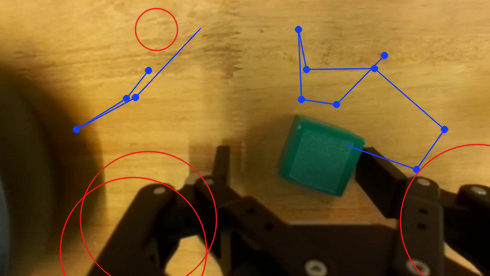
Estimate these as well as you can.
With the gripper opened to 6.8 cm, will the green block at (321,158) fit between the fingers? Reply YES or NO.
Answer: YES.
